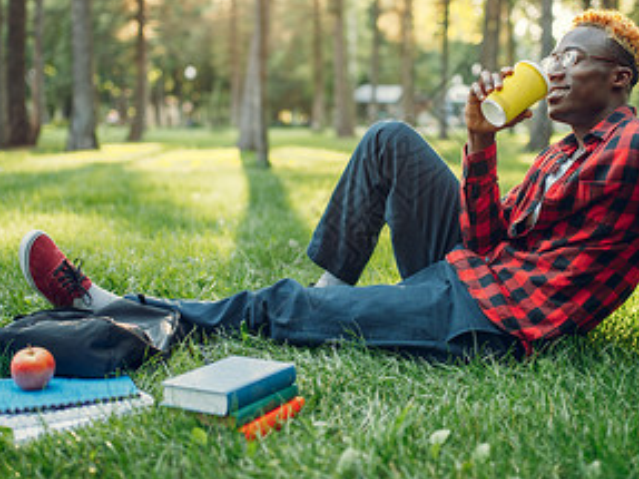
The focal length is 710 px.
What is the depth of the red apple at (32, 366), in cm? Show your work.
Endpoints: (10, 368), (55, 368)
Real size ~ 15.1 cm
Size in pixels = 55 - 10 = 45 px
Depth = focal length * real size / size in pixels = 710 * 15.1 / 45 = 238.2 cm
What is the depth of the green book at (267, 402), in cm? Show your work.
Endpoints: (229, 422), (298, 389)
Real size ~ 23.1 cm
Size in pixels = sqrt((298 - 229)**2 + (422 - 389)**2) = 76 px
Depth = focal length * real size / size in pixels = 710 * 23.1 / 76 = 215.8 cm
